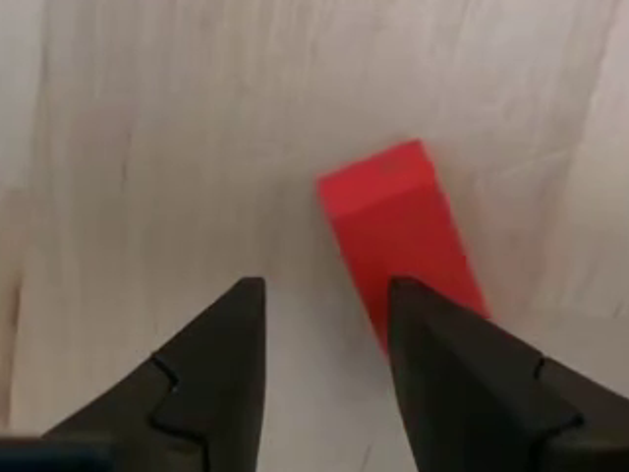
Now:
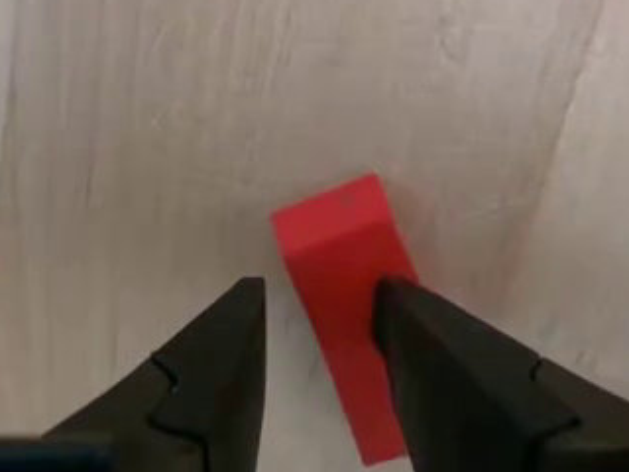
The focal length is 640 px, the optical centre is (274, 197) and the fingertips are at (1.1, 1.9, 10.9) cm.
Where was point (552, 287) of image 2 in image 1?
[588, 243]
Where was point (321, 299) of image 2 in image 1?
[366, 265]
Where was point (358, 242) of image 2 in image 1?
[402, 207]
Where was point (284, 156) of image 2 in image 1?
[326, 121]
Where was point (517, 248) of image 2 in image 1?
[553, 205]
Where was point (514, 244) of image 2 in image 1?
[550, 201]
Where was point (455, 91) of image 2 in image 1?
[491, 50]
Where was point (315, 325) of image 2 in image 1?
[360, 290]
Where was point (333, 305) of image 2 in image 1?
[378, 271]
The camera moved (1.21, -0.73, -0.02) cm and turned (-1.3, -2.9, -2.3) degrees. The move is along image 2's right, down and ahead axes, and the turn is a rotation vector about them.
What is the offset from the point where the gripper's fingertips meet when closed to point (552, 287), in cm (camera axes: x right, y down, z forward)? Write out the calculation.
Match in image 1: (588, 243)
Lens distortion: small
Without the rotation = (588, 243) rotated by (1.3, 2.9, 2.3) degrees = (627, 243)
Parallax in x = 627 - 552 = 75 px
Pixels from centre = 627 - 274 = 353 px
Depth = (focal length * move right - pixels from centre * move ahead) / parallax = (640 * 1.21 - 353 * (-0.02)) / 75 = (774.4 - (-7.06)) / 75 = 781.46 / 75 = 10.4 cm
Right of the camera = (x - centre x) * depth / focal length = (552 - 274) * 10.4 / 640 = 4.5 cm
Down from the camera = (y - centre y) * depth / focal length = (287 - 197) * 10.4 / 640 = 1.5 cm
Offset = (right, down, depth) - fingertips = (4.5, 1.5, 10.4) - (1.1, 1.9, 10.9) = (3.4, -0.4, -0.5) cm
Between the fingers? maybe
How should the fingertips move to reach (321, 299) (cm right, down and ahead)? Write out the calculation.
Match in image 1: (366, 265)
Lens distortion: small
Without the rotation = (366, 265) rotated by (1.3, 2.9, 2.3) degrees = (397, 255)
Parallax in x = 397 - 321 = 76 px
Pixels from centre = 397 - 274 = 123 px
Depth = (focal length * move right - pixels from centre * move ahead) / parallax = (640 * 1.21 - 123 * (-0.02)) / 76 = (774.4 - (-2.46)) / 76 = 776.86 / 76 = 10.2 cm
Right of the camera = (x - centre x) * depth / focal length = (321 - 274) * 10.2 / 640 = 0.7 cm
Down from the camera = (y - centre y) * depth / focal length = (299 - 197) * 10.2 / 640 = 1.6 cm
Offset = (right, down, depth) - fingertips = (0.7, 1.6, 10.2) - (1.1, 1.9, 10.9) = (-0.4, -0.3, -0.7) cm
Between the fingers? yes
